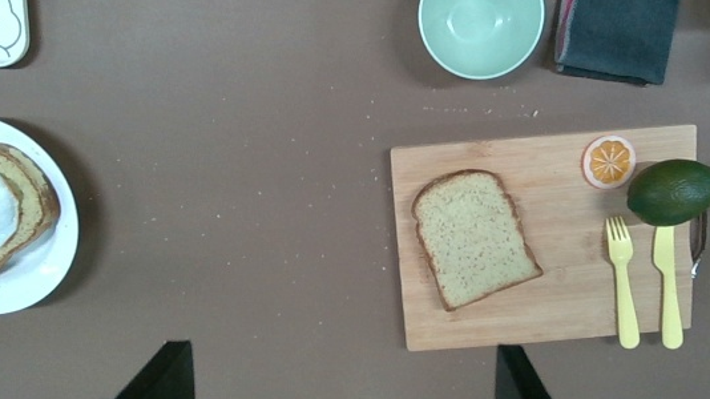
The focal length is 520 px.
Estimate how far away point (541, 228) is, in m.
0.565
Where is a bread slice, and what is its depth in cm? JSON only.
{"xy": [464, 210], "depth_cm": 54.4}
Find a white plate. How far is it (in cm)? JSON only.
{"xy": [36, 270], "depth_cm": 57.5}
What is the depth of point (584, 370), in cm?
61.0
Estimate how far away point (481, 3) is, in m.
0.523
